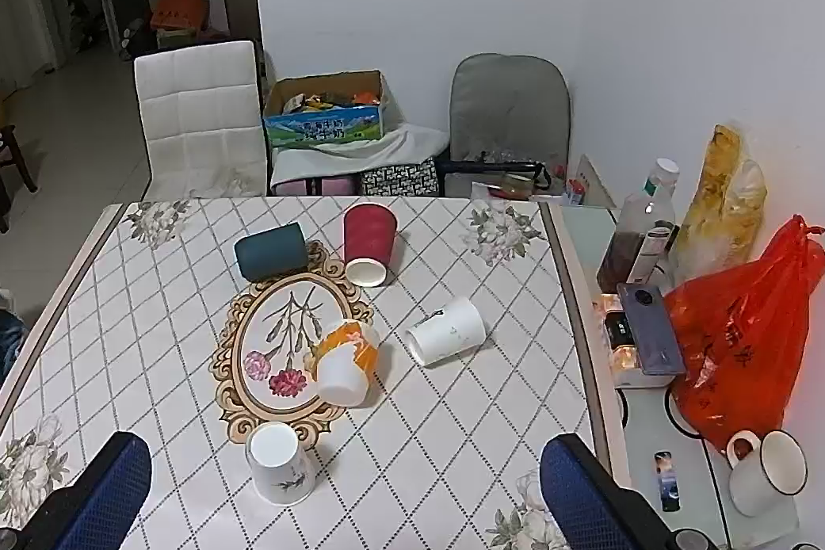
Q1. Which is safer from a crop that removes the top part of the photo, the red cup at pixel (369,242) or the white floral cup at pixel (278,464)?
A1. the white floral cup

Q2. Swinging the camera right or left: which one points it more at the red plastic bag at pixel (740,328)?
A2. right

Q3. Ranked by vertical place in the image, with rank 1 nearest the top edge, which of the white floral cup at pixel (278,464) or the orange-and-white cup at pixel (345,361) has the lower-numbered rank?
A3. the orange-and-white cup

